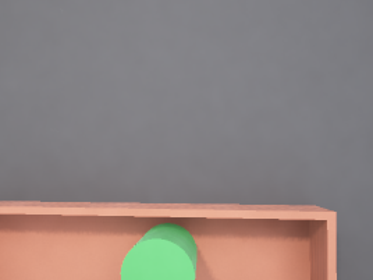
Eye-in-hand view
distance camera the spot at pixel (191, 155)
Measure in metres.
About 0.170 metres
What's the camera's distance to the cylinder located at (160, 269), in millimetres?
About 125 millimetres
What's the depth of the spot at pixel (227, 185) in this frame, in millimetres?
About 168 millimetres
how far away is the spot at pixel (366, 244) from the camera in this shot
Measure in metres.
About 0.165 metres
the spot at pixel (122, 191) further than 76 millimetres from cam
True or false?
True
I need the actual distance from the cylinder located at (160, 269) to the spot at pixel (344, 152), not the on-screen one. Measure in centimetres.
About 8.8 centimetres
